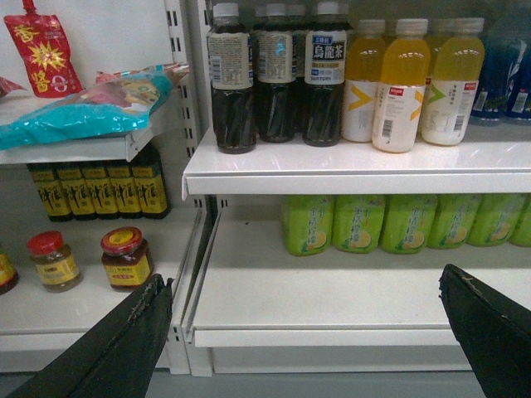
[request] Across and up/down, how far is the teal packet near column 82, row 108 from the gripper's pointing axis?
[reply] It's 25.1cm left and 4.3cm down in the gripper's frame.
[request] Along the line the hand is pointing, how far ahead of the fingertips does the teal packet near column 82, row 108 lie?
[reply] About 36.5cm.
